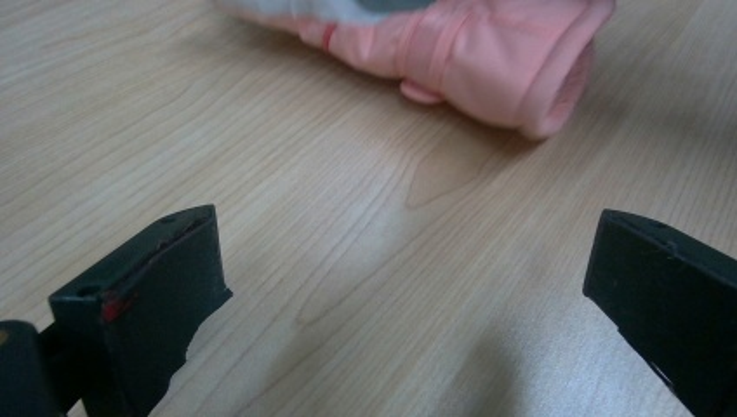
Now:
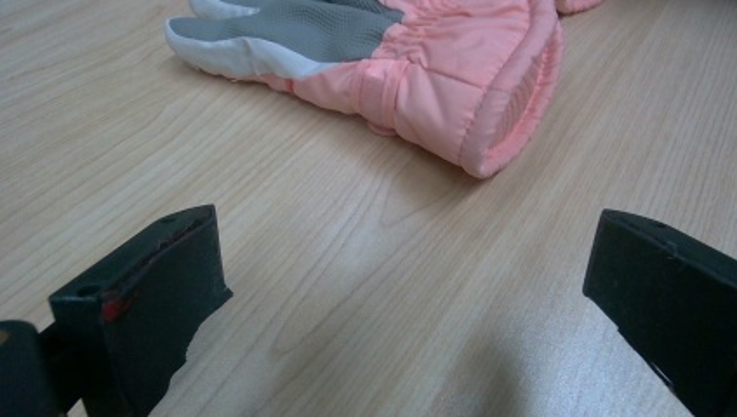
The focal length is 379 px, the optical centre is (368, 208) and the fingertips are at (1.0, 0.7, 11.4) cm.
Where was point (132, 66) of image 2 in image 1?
[163, 40]
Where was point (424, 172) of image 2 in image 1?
[460, 149]
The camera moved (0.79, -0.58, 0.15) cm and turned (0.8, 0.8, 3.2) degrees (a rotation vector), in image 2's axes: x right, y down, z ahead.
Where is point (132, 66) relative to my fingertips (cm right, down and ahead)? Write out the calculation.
Match in image 1: (163, 40)
Lens distortion: small
Corrected for the turn = (163, 40) rotated by (-0.8, -0.8, -3.2) degrees = (148, 57)
Shift in x = 148 - 132 = 16 px
Pixels from centre = 148 - 368 = -220 px
Depth = (focal length * move right - pixels from centre * move ahead) / shift = (379 * 0.79 - (-220) * 0.15) / 16 = (299.41 - (-33)) / 16 = 332.41 / 16 = 20.8 cm
Right of the camera ~ -13.1 cm
Down from the camera ~ -7.9 cm
From the fingertips = (right, down, depth) - fingertips = (-13.1, -7.9, 20.8) - (1.0, 0.7, 11.4) = (-14.1, -8.6, 9.4) cm
Between the fingers? no
